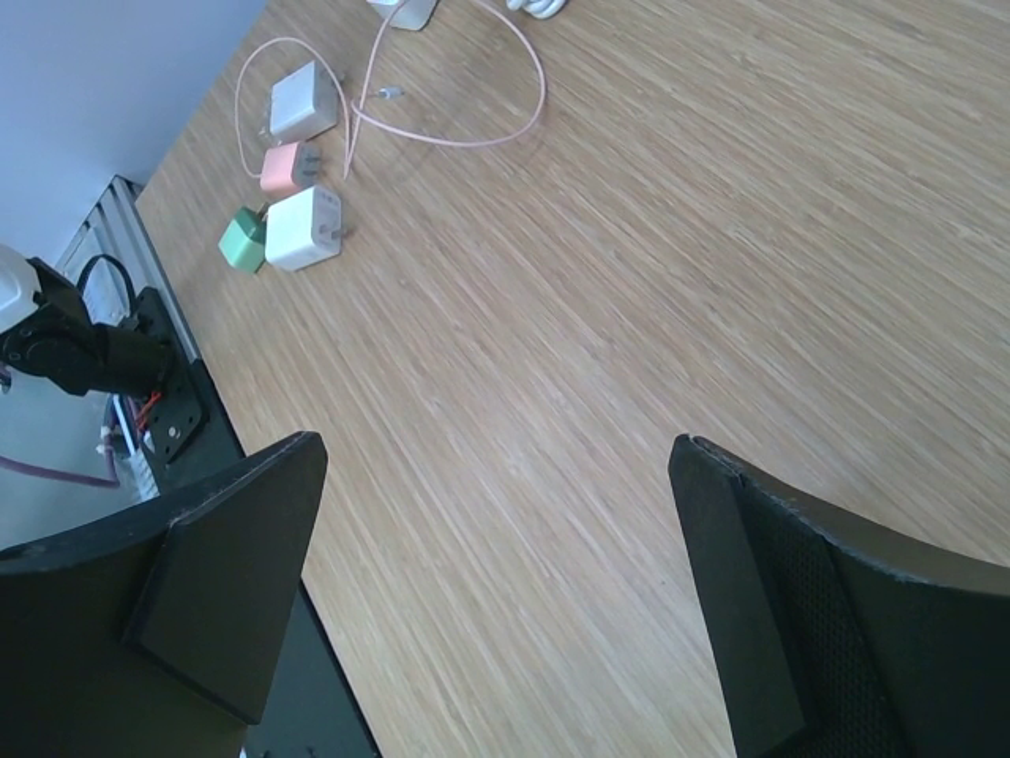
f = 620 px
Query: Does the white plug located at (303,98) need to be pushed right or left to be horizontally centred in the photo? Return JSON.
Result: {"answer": "right"}
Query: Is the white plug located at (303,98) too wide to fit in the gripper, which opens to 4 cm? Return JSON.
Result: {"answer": true}
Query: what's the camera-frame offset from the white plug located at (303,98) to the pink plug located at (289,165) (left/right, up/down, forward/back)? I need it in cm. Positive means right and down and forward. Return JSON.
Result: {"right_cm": -1.0, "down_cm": 6.0, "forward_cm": -0.6}
